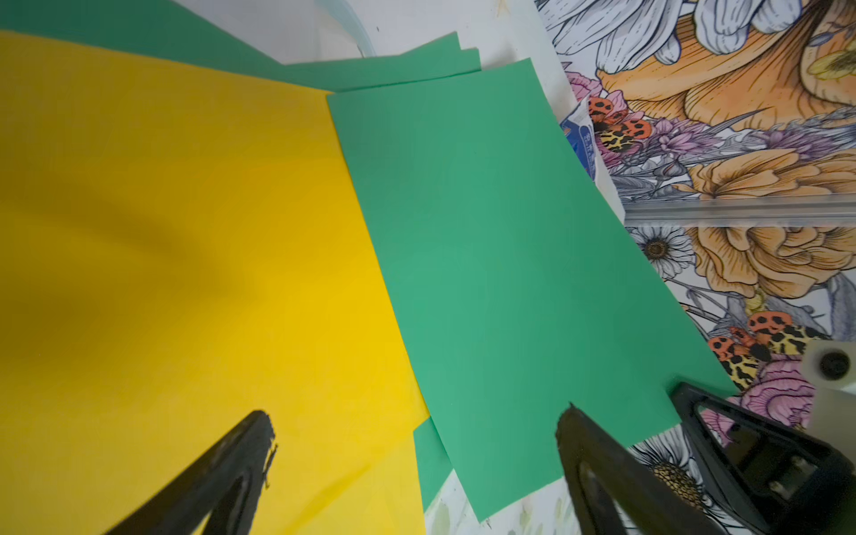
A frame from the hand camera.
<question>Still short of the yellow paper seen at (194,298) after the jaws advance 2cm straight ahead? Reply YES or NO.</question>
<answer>YES</answer>
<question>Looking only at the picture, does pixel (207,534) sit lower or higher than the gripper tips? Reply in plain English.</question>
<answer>In the picture, pixel (207,534) appears lower than the gripper tips.</answer>
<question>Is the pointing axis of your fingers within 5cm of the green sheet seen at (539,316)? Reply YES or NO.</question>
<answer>NO</answer>
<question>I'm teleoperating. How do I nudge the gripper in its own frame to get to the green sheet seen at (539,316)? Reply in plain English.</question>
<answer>Move 9.0cm to the right, 4.9cm down and 12.0cm forward.</answer>
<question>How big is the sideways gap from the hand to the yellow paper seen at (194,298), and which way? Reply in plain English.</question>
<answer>9.1cm to the left, approximately.</answer>
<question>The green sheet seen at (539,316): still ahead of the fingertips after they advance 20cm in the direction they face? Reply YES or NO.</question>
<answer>NO</answer>
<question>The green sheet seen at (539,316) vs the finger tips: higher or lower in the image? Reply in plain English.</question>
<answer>The green sheet seen at (539,316) is higher in the image.</answer>
